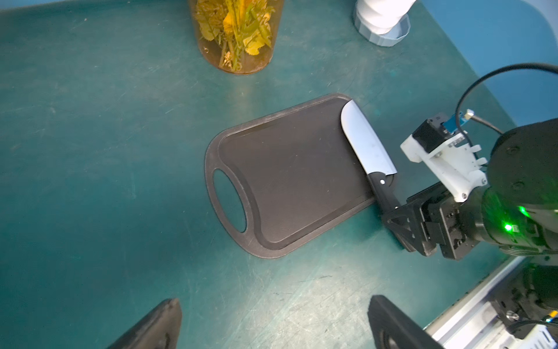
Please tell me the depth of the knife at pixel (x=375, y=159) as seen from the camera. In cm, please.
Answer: 34.0
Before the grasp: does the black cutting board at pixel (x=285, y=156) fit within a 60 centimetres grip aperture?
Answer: Yep.
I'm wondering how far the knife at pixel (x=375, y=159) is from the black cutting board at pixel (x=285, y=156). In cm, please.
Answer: 15.9
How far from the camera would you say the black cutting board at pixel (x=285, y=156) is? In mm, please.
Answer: 317
